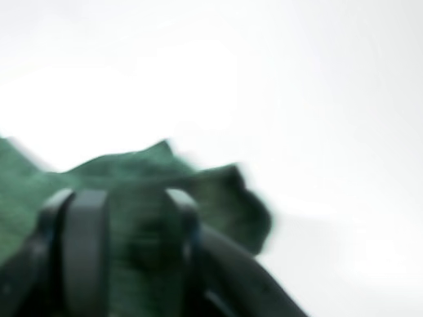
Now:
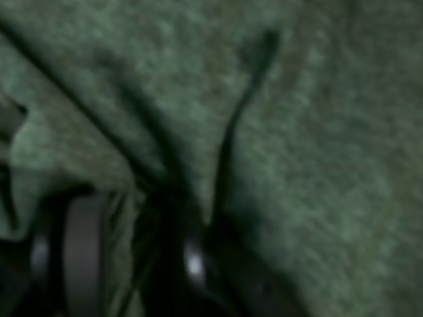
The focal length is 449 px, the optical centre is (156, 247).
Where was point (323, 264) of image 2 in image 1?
out of view
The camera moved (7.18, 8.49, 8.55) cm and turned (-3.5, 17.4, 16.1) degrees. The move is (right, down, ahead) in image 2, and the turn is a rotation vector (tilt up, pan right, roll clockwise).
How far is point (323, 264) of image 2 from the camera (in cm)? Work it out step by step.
In image 1: out of view, so can't triangulate
Depth ≈ 10.4 cm
